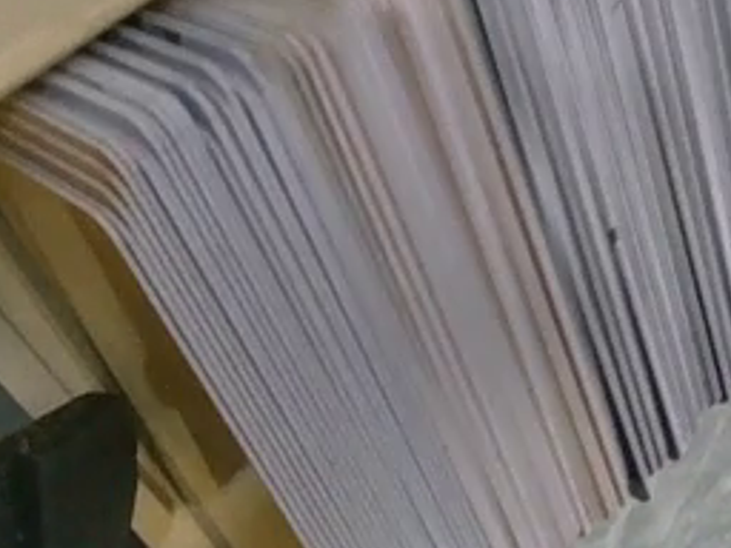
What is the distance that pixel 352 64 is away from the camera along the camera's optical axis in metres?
0.12

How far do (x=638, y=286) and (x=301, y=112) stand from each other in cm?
5.4

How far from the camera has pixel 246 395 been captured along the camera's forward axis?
0.12 m

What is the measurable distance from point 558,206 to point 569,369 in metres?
0.02

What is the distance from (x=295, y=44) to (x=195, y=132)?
0.01m

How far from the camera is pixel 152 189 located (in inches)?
4.30

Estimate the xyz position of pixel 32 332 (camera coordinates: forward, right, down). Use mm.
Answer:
(168, -43, 8)

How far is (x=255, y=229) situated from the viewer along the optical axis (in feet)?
0.38

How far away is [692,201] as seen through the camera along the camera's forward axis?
0.15 metres

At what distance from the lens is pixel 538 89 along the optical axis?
12.8 centimetres

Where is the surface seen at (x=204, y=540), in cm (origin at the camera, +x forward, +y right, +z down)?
(19.4, -2.4, 4.1)

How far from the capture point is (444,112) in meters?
0.12

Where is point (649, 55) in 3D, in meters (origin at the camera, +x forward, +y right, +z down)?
(0.135, 0.032, -0.024)

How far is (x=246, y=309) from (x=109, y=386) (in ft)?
0.20

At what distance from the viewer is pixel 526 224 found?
0.13 metres

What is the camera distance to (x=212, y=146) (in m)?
0.11
